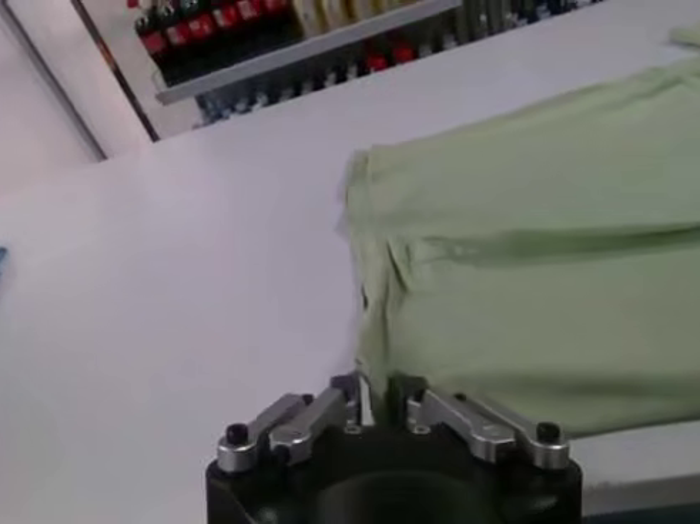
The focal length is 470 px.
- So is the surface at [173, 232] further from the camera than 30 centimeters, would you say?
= Yes.
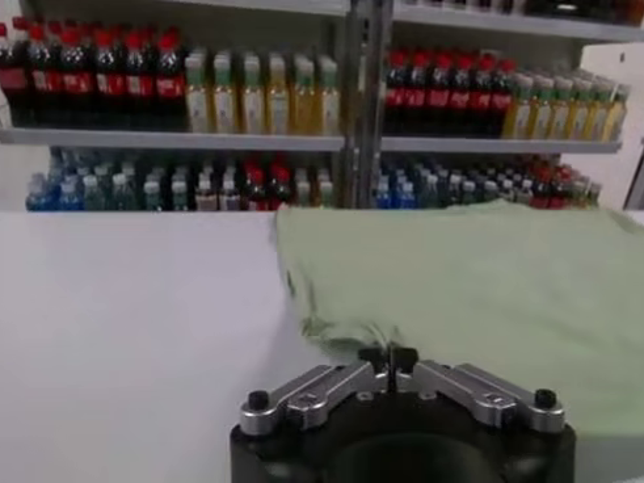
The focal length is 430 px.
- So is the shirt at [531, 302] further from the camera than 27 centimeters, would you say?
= Yes.
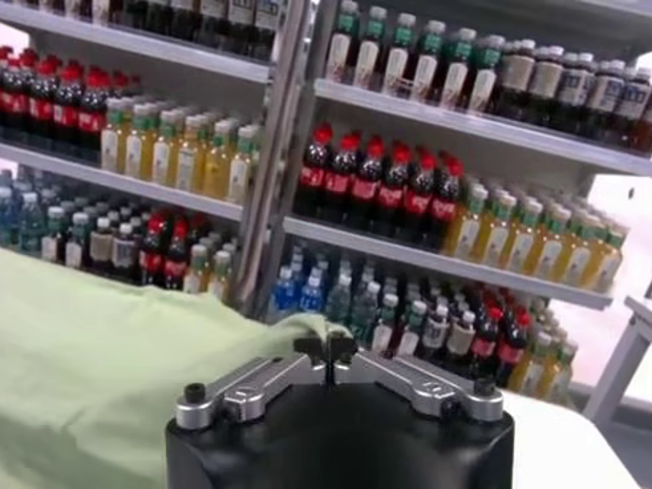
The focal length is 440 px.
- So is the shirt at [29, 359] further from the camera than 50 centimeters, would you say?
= No.
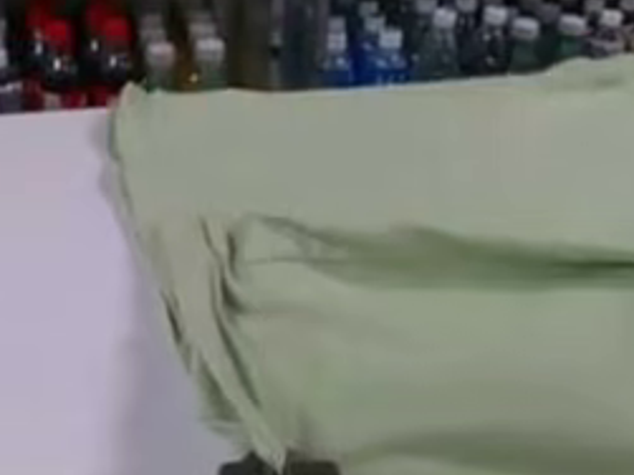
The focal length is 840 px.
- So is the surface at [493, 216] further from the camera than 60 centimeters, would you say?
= No.
